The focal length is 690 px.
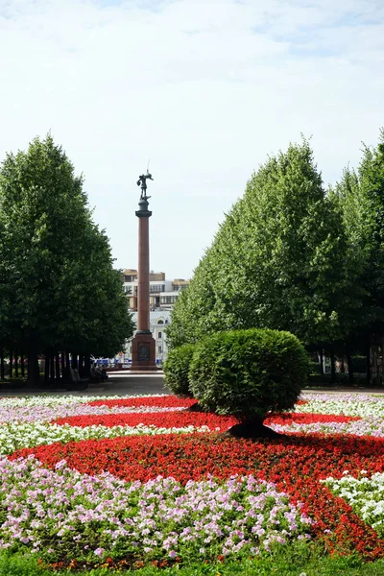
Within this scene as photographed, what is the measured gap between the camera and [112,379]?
175ft

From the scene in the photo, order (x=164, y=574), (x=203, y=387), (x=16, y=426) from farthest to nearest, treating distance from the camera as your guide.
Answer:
(x=16, y=426) > (x=203, y=387) > (x=164, y=574)

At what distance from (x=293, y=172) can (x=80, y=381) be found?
1730cm

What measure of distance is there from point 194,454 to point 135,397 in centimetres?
1522

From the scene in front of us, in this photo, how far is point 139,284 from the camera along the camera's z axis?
71062 millimetres

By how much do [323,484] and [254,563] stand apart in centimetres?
295

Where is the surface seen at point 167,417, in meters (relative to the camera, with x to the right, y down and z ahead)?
(-0.63, 3.31, 17.80)

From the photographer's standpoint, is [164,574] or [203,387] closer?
[164,574]

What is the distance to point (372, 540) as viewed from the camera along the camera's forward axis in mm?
7426

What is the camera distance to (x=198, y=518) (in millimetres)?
8094

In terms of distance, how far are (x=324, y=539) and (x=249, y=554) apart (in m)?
0.87

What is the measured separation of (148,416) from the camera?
18359mm

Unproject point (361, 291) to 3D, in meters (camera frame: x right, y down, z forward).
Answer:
(9.14, 0.18, 37.41)

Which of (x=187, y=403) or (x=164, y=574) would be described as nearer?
(x=164, y=574)

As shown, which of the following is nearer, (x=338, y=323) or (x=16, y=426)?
(x=16, y=426)

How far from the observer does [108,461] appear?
1102cm

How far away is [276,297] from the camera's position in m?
37.1

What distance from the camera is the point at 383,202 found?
38.6 metres

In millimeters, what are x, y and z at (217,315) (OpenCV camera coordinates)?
(1454, 1564, 39625)

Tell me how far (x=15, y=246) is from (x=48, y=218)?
8.05 ft

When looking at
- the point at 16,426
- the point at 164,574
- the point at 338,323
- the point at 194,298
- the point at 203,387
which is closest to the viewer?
the point at 164,574

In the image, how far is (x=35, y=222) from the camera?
37781 mm

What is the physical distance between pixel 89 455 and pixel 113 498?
2590 millimetres
